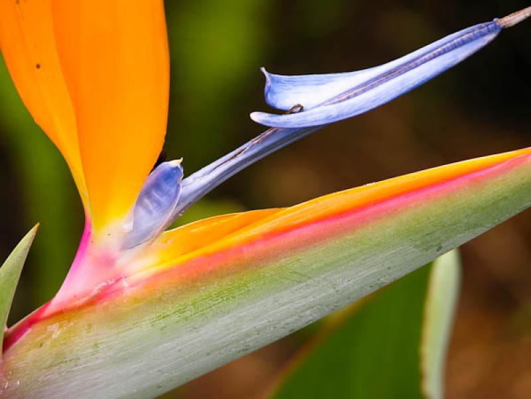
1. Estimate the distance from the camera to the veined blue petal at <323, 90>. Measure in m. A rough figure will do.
0.22m.
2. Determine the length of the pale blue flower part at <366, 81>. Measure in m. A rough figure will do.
0.05m.
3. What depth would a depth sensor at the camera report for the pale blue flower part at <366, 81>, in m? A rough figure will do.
0.22m.
